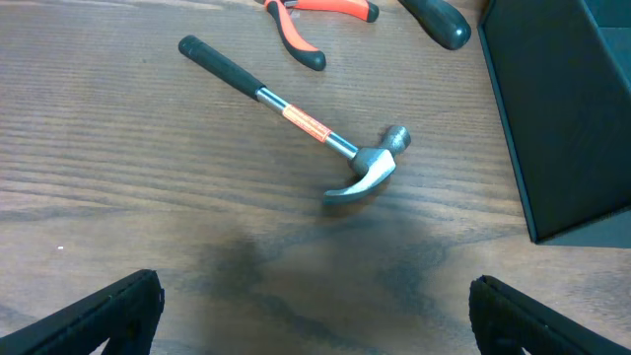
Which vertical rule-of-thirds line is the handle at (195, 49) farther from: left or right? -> right
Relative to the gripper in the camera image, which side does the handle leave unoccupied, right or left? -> right
